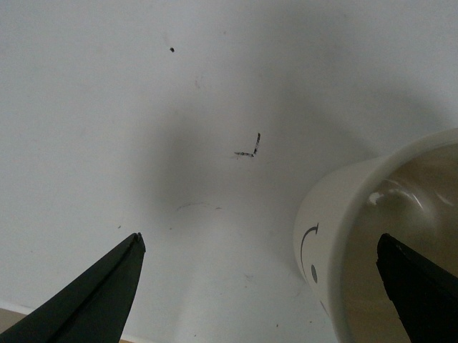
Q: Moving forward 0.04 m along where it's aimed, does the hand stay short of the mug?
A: yes
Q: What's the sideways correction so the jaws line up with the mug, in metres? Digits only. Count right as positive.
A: 0.087
